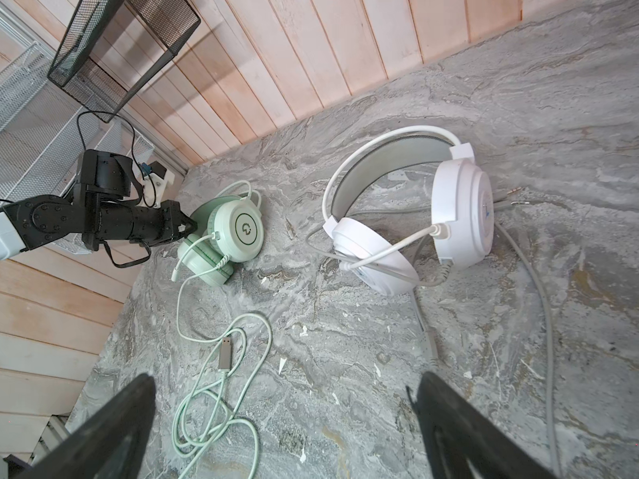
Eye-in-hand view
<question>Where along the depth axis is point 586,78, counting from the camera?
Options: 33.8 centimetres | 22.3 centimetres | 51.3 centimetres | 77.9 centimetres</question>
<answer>33.8 centimetres</answer>
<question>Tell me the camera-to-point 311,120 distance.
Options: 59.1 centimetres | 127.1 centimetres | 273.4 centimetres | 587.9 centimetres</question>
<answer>59.1 centimetres</answer>
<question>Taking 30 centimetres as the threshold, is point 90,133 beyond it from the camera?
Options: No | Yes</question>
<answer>Yes</answer>
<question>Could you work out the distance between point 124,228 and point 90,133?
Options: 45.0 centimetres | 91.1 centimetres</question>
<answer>45.0 centimetres</answer>
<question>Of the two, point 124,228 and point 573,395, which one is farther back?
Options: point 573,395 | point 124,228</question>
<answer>point 124,228</answer>
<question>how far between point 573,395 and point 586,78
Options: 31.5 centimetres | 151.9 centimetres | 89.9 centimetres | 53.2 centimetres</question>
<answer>31.5 centimetres</answer>
